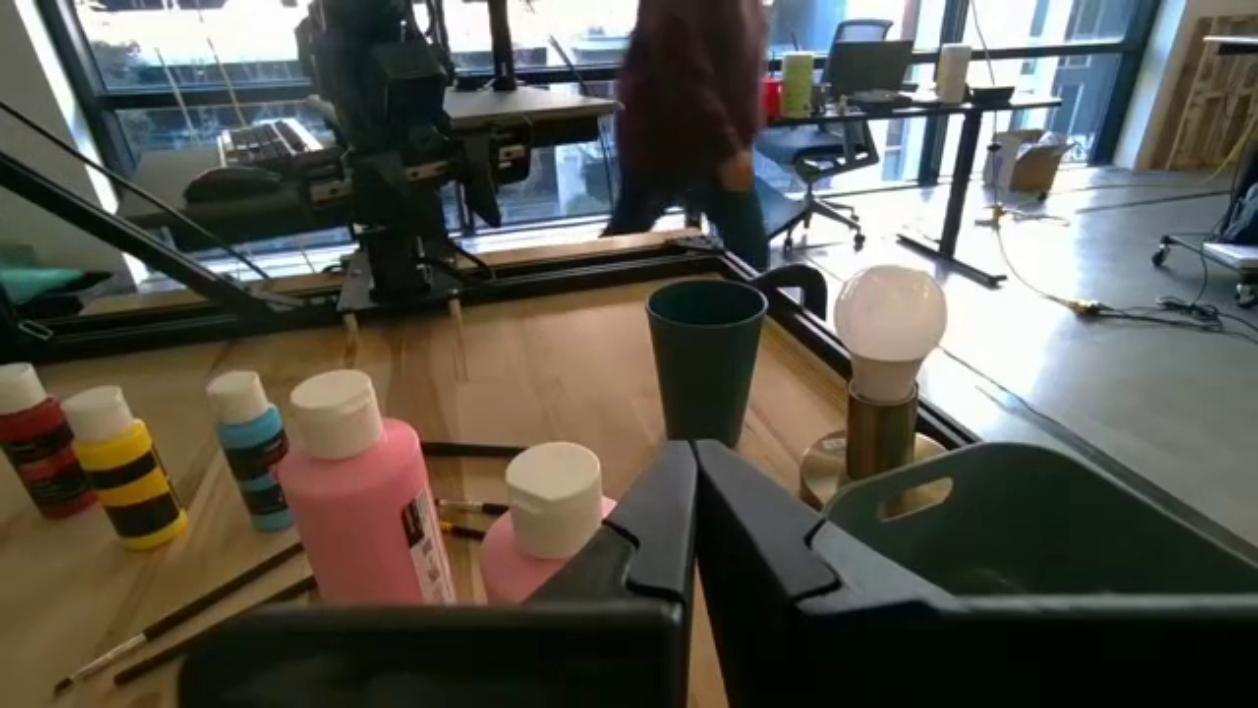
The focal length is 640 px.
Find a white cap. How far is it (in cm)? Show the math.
Pixel: (553, 471)
Edge pixels: (553, 443), (553, 557)
Size in pixels = 557 - 443 = 114 px
Physical size ≈ 3.1 cm
Depth = focal length · physical size / size in pixels = 640 · 3.1 / 114 = 17.4 cm
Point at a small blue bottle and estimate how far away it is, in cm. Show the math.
Pixel: (250, 435)
Edge pixels: (231, 371), (283, 528)
Size in pixels = √((283 - 231)² + (528 - 371)²) = 165 px
Physical size ≈ 10.3 cm
Depth = focal length · physical size / size in pixels = 640 · 10.3 / 165 = 40.0 cm
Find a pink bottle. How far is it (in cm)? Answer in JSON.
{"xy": [356, 474], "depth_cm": 22.2}
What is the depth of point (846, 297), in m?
0.35
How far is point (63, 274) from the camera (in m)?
2.89
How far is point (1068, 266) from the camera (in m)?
3.00
